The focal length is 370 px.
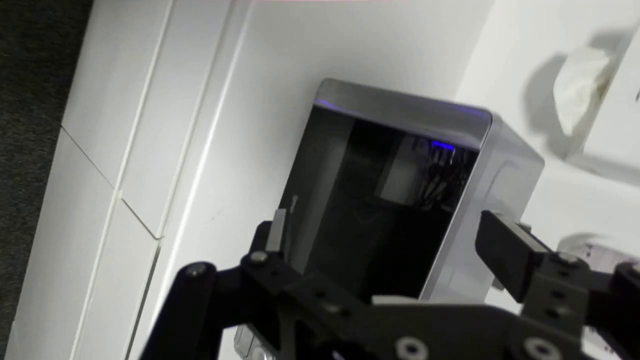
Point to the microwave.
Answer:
[504, 199]

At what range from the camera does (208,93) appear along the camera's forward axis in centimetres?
47.6

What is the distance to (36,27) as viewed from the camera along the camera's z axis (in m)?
1.151

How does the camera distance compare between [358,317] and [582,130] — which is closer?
[358,317]

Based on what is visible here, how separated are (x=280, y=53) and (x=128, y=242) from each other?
37.6 centimetres

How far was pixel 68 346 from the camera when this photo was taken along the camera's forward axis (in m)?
0.737

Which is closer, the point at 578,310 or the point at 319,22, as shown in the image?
the point at 578,310

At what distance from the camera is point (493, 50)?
2.445 ft

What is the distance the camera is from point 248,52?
0.461 meters

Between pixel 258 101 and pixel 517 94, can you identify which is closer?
pixel 258 101

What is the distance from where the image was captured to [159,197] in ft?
1.706

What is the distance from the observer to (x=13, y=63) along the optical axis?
3.749 feet

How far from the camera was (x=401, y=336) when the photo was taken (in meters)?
0.077

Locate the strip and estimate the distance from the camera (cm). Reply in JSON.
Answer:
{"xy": [247, 342], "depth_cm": 56.2}

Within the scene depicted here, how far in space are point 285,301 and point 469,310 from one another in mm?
50

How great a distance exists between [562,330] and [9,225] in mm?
1666

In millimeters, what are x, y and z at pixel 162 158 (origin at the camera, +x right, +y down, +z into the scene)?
(-236, -34, 539)

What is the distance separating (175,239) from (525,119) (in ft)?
2.058

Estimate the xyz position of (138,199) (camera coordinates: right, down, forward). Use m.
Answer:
(-0.292, 0.030, 0.580)
